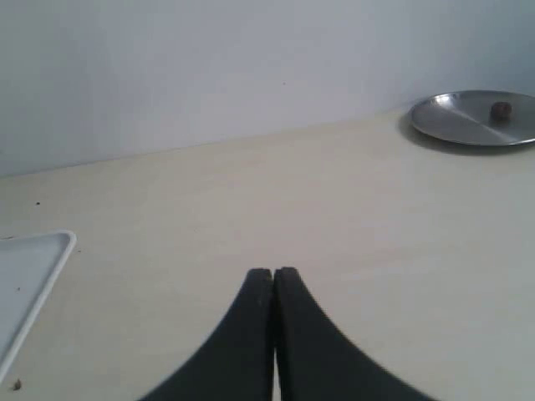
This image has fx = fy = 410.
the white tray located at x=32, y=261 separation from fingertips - 0.424 metres
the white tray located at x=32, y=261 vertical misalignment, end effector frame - down: 0.163 metres
